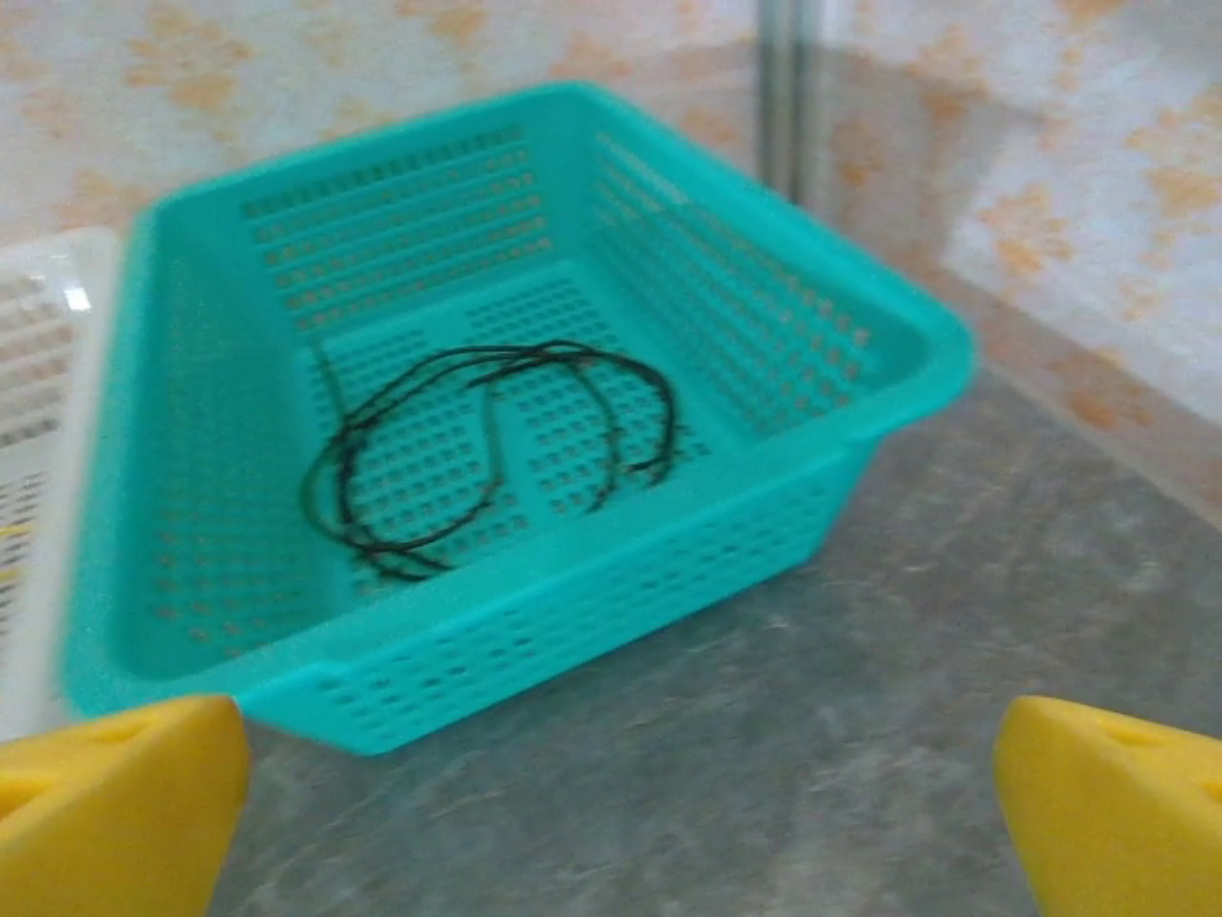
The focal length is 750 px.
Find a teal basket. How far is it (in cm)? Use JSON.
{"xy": [541, 214], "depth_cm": 47.3}
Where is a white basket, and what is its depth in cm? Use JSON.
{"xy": [58, 277], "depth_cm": 37.7}
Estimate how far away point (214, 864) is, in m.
0.088
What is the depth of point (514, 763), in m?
0.254
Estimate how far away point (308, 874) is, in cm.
23.7
